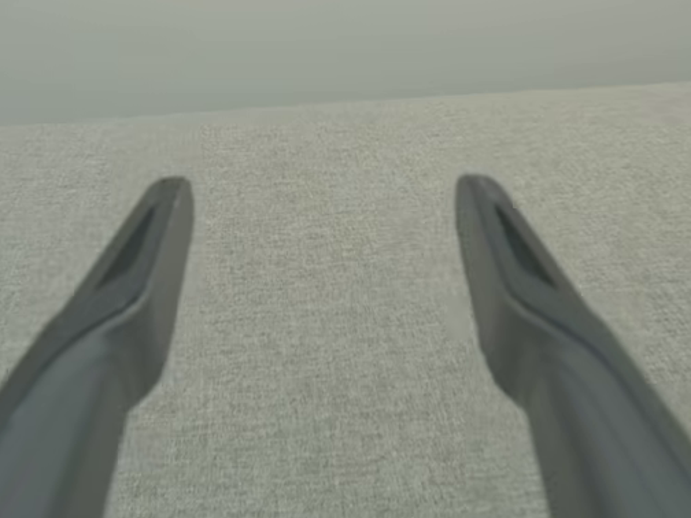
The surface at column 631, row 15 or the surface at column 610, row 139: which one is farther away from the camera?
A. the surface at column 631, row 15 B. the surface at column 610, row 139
A
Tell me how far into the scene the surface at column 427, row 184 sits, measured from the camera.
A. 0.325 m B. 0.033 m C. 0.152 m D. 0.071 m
A
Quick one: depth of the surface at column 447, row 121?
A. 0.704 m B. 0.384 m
B
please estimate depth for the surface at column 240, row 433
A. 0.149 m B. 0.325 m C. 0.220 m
C
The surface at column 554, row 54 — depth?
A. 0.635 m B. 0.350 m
A
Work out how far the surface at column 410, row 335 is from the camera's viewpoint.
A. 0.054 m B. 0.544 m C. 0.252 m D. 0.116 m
C
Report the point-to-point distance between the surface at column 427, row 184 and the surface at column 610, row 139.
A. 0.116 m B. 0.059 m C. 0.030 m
A
